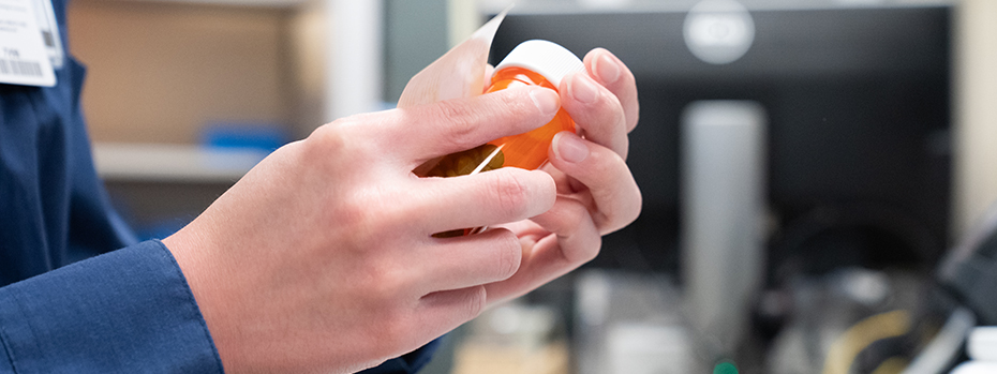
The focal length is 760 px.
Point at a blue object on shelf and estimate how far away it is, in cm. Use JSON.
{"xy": [244, 135], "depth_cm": 106.6}
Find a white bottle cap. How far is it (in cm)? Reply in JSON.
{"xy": [542, 60], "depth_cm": 34.6}
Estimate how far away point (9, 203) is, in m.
0.378
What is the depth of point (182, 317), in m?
0.279
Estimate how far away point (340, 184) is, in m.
0.278
